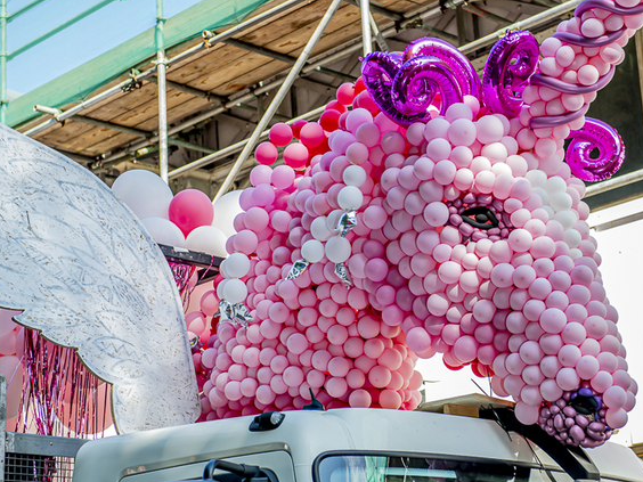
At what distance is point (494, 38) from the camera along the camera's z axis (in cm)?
759

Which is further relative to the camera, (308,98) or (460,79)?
(308,98)

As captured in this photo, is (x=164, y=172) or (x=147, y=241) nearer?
(x=147, y=241)

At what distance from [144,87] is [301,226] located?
6.37m

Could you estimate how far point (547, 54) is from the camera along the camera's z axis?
316 cm

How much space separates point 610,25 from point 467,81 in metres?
0.51

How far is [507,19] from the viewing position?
8.97 m

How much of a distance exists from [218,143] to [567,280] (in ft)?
29.4

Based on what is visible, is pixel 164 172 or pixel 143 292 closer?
pixel 143 292

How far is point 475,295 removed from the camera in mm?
3023

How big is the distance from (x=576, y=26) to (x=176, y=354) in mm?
1871

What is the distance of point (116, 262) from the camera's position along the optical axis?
3.61 metres

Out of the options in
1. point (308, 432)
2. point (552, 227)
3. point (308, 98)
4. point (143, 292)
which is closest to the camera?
point (308, 432)

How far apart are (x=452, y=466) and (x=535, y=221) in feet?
2.82

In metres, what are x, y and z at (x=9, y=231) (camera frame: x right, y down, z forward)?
(-1.04, -0.03, 3.32)

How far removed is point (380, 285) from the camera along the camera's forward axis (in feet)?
10.6

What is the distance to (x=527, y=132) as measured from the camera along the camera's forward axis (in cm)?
323

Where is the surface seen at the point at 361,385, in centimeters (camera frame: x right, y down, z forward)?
(14, 49, 329)

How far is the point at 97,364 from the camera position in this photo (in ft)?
11.1

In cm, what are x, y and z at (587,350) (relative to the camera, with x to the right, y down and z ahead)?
(77, 32, 277)

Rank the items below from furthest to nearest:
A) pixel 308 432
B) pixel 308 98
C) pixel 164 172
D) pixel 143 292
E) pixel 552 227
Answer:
pixel 308 98 → pixel 164 172 → pixel 143 292 → pixel 552 227 → pixel 308 432

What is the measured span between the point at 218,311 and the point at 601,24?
189 centimetres

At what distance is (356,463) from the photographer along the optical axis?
2430mm
